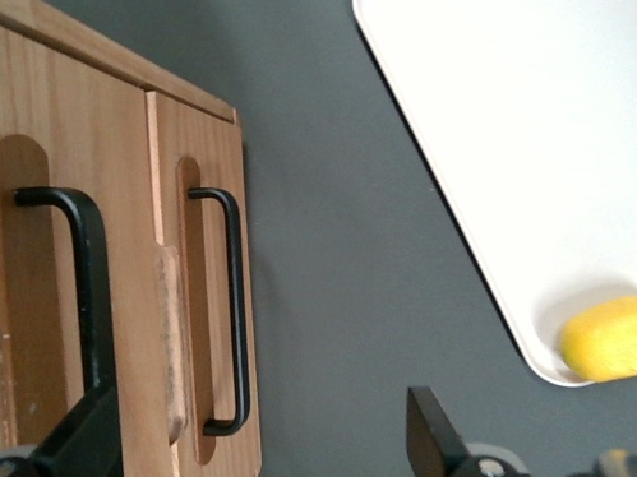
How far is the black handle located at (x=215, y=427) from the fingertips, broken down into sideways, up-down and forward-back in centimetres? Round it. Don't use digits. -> Left by four centimetres / down by eleven centimetres / forward by seventeen centimetres
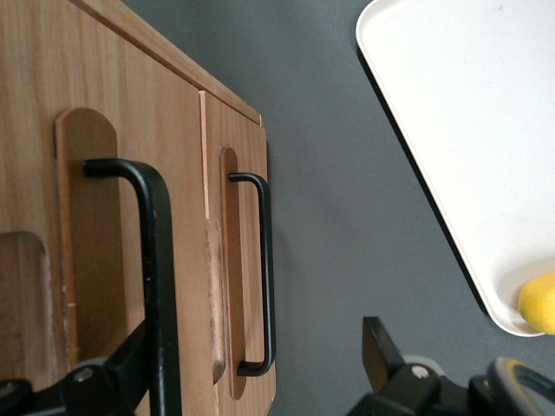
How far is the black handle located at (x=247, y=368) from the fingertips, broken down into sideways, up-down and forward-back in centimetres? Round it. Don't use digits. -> Left by two centimetres / down by ten centimetres / forward by eleven centimetres
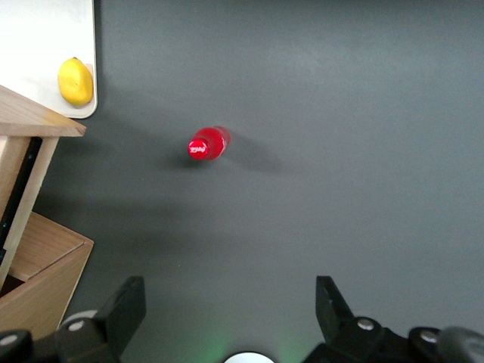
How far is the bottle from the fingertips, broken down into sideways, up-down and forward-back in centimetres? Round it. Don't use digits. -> Left by four centimetres / up by eight centimetres / forward by twenty-seven centimetres
